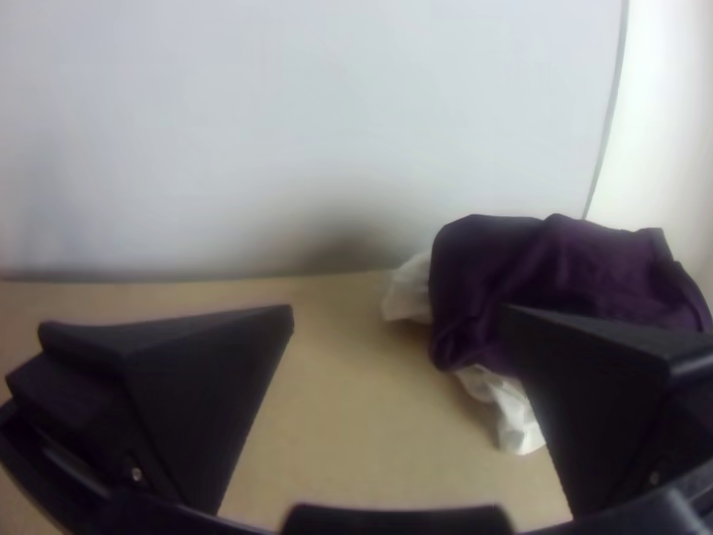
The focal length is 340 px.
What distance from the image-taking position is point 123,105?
41.6 cm

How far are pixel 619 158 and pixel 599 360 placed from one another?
30.66 inches

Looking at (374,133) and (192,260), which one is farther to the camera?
(192,260)

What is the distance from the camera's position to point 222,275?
24.90 inches

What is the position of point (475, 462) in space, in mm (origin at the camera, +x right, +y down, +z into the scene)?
(103, 186, 266)

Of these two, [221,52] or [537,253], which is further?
[221,52]

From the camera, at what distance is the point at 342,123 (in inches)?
19.30

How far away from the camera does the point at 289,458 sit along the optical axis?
0.279 m

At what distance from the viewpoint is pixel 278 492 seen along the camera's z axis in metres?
0.249

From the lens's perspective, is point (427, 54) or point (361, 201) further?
point (361, 201)

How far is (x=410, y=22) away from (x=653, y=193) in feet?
2.531

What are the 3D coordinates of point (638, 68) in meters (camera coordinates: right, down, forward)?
(0.582, -0.404, 0.432)

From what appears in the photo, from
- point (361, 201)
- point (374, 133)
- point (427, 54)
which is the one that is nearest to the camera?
point (427, 54)

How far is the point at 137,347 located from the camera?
0.050m

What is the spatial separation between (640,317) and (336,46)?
49.2cm

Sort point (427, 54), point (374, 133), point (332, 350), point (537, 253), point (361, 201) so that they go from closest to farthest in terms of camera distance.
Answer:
point (537, 253), point (332, 350), point (427, 54), point (374, 133), point (361, 201)

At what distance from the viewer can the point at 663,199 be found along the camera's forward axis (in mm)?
650

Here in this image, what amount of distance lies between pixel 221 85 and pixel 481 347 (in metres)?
0.485

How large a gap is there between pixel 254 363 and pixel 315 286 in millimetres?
392

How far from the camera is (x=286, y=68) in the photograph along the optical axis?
42.9 cm

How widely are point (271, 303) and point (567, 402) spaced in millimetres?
418

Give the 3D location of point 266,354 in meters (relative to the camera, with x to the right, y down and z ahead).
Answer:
(-0.026, 0.026, 0.095)

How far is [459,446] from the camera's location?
28.2cm
